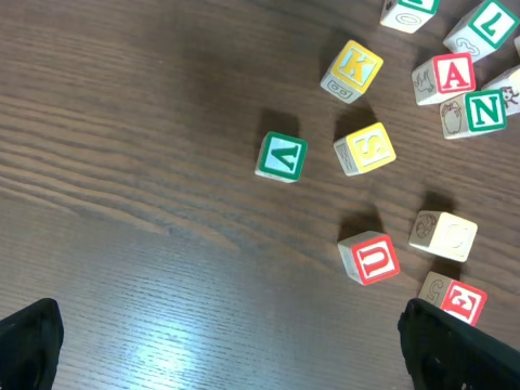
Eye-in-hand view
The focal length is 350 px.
Query: To pick up the yellow block at [356, 66], how wide is it across?
a: 16 millimetres
b: 30 millimetres
Result: b
Query: What is the depth value of the yellow block at [356, 66]?
a: 382 millimetres
b: 118 millimetres
c: 258 millimetres
d: 175 millimetres
Result: c
